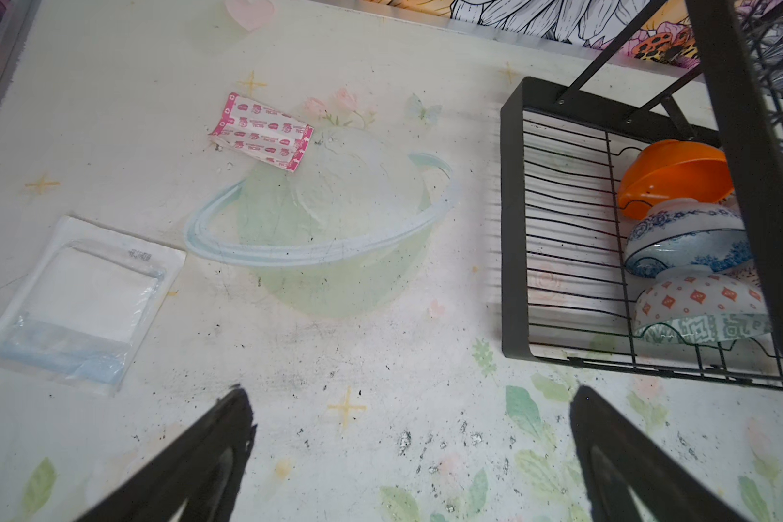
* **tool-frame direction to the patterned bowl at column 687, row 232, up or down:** Down.
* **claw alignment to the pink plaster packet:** 16.0 centimetres to the left / 1.6 centimetres up.
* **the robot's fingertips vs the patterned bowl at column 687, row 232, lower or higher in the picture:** Lower.
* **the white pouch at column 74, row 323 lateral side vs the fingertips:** Left.
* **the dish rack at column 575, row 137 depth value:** 43.2 centimetres.
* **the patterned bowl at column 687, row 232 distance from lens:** 32.1 centimetres.
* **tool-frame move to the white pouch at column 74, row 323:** 26.6 centimetres to the left / 9.5 centimetres down / 14.0 centimetres forward.
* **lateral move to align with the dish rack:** 22.0 centimetres to the right.
